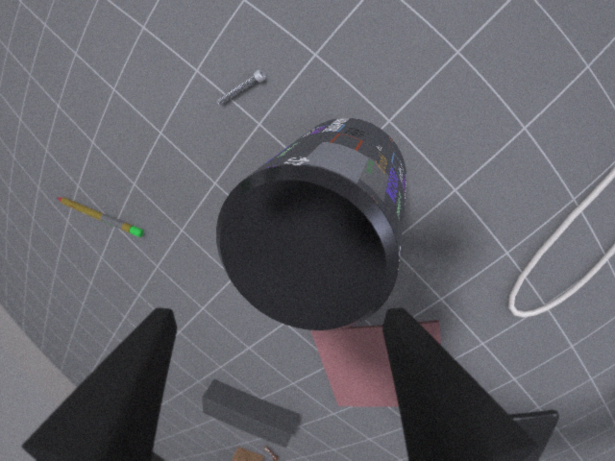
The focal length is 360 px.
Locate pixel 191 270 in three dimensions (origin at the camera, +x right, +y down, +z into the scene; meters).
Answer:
(-0.104, 0.036, 0.307)

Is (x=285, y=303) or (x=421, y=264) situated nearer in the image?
(x=285, y=303)

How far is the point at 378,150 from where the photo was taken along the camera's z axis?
0.16 m

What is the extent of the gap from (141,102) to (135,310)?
0.781ft

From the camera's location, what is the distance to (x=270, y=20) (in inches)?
7.60

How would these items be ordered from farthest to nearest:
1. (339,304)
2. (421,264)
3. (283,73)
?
1. (421,264)
2. (283,73)
3. (339,304)

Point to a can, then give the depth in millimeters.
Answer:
[318,228], 123 millimeters

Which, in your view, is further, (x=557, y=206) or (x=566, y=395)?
(x=566, y=395)

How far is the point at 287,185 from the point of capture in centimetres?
11.9

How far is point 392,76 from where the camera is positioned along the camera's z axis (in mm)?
191

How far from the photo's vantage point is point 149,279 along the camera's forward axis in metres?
0.33

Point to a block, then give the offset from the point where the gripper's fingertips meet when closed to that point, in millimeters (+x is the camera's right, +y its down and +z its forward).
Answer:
(249, 413), offset (-53, 173, 246)

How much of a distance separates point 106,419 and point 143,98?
246mm

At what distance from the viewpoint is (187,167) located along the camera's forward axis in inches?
10.17

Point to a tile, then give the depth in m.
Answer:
(361, 364), 0.297 m

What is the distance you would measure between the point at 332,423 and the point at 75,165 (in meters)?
0.39

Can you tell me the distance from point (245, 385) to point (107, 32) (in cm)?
37.5

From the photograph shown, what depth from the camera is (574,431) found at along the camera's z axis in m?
0.27

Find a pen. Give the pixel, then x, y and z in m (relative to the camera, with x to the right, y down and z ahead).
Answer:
[103,217], at (-0.196, -0.013, 0.303)

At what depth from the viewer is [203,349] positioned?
358 mm

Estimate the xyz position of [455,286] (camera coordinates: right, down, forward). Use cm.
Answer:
(10.7, 4.0, 24.0)

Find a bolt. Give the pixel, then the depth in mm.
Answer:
[242,86], 212 mm
